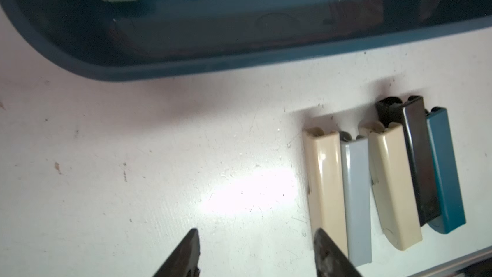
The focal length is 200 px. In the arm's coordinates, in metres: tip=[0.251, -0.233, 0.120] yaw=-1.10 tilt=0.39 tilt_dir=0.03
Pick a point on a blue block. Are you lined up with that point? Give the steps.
Blue block: pixel (451, 218)
Where the gripper would land: (235, 169)
Gap right in the image ~ 0.234 m
Gap up in the image ~ -0.055 m
Image right, in the arm's axes = (cos(yaw), sin(yaw)) = (cos(-1.10), sin(-1.10)) = (0.454, -0.891)
Image up, in the arm's axes = (-sin(yaw), cos(yaw)) = (0.891, 0.454)
Move = gap right * image right + gap up * image up = 0.234 * (0.454, -0.891) + (-0.055) * (0.891, 0.454) = (0.057, -0.233) m
Target = tip + move = (0.251, -0.233) + (0.057, -0.233) = (0.308, -0.466) m
Length of the move = sqrt(0.057**2 + (-0.233)**2) = 0.240 m
Lined up (within 0.02 m)? 0.240 >= 0.02, so no
